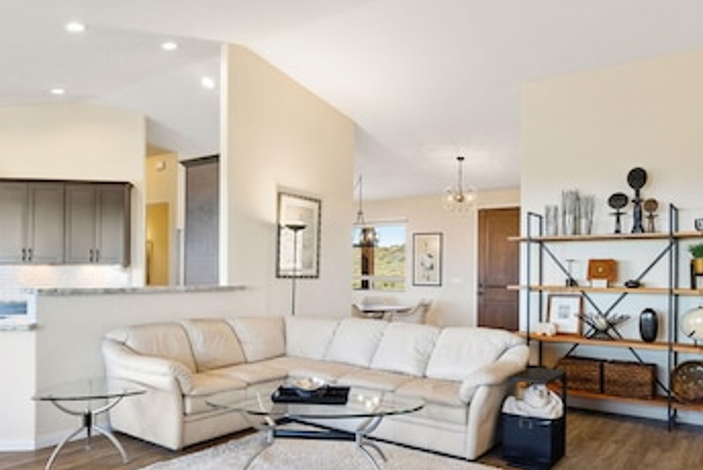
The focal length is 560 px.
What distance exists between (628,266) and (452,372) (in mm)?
2023

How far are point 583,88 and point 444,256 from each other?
4938 mm

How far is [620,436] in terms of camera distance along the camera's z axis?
4.28 metres

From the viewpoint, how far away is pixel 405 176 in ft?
29.8

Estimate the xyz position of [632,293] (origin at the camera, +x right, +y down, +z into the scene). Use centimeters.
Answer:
(245, 52, 494)

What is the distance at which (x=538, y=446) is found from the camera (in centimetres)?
352

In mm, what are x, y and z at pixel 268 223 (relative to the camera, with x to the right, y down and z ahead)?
(-847, -101, 5656)

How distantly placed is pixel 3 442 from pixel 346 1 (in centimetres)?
408

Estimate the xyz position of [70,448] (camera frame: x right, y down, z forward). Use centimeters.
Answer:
(-194, 148, 370)

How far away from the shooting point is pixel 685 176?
15.8 ft

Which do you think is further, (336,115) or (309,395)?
(336,115)

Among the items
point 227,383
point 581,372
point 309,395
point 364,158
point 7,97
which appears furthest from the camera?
point 364,158

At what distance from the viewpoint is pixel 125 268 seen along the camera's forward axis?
663 cm

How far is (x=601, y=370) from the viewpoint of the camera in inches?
189

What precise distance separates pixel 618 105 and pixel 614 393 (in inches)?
98.9

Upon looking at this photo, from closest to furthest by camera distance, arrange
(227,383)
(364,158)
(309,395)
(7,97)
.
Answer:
(309,395) < (227,383) < (7,97) < (364,158)

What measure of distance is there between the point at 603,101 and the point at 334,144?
9.63ft

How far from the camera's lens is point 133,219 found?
669 cm

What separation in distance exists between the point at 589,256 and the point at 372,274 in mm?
5841

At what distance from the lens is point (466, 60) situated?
5.31 meters

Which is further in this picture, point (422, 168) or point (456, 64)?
point (422, 168)

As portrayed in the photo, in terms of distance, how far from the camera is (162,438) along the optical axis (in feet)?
12.0

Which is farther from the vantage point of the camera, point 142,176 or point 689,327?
point 142,176
